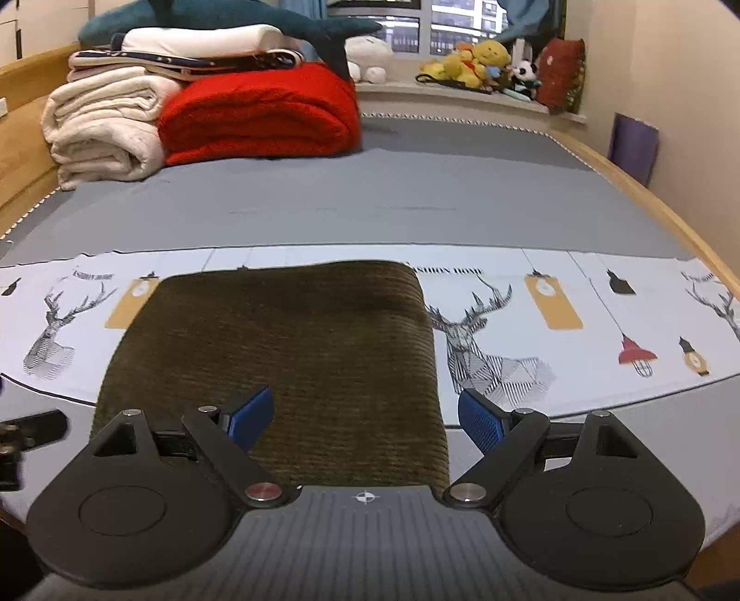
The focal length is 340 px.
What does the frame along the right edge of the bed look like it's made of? It looks like it's made of light-coloured wood.
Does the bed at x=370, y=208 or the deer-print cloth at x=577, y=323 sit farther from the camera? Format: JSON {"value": "bed"}
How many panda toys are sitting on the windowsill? Just one
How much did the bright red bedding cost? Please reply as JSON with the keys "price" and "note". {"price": null, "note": "The photo doesn't show what it cost, so I can't tell."}
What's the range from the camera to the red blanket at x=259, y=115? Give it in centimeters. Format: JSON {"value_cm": 77.2}
